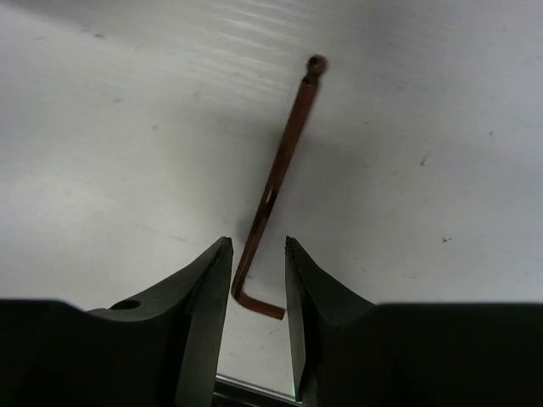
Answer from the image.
1. What distance is the white table near (119, 136) from the camera at, in centimeters? Roughly is fine. Write numbers in words.
fourteen centimetres
2. What's the distance to the spot at (186, 254) from the camera position, in centimeters? Roughly is fine. Write numbers in words.
eighteen centimetres
3. Depth reading at the hex key near (276, 182), in centimeters? Roughly is fine. Write numbers in words.
fourteen centimetres
4. How much farther than the spot at (503, 342) is the spot at (406, 275) from the camera, in centimeters? Roughly is fine. Write numbers in words.
thirteen centimetres
5. How far is the spot at (272, 364) away from the hex key near (276, 182), in centimeters? Roughly is fine. Write numbers in words.
seventeen centimetres
6. Give the depth of the spot at (236, 203) relative to the camera. Report lengths in centimeters. Roughly is fine. Write numbers in words.
fifteen centimetres
7. please estimate depth for the spot at (178, 188)
Report lengths in centimeters. Roughly is fine. Write numbers in words.
fifteen centimetres
